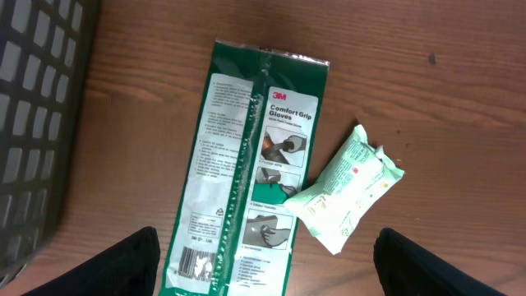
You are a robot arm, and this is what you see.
Please estimate the fingertips' distance from the green glove pack at 228,257. In centimetres, please.

The gap is 20.8 centimetres.

Figure out whether the wipes pack at 360,173 lies left or right of the hand.

Right, as far as I can tell.

how far ahead along the gripper direction is the wipes pack at 360,173
In centimetres, please.

17.5 centimetres.

